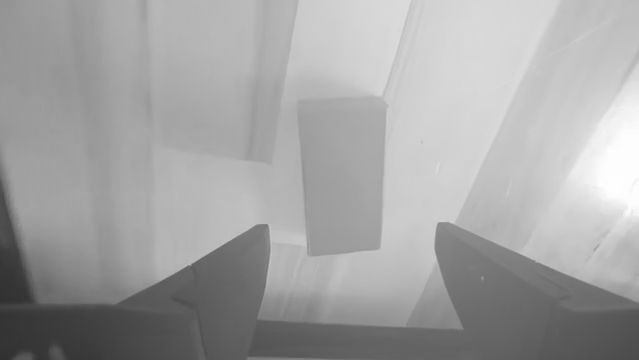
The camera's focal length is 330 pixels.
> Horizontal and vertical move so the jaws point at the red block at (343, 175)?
Left: 0.4 cm and up: 1.7 cm.
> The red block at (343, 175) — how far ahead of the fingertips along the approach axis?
~1.4 cm.
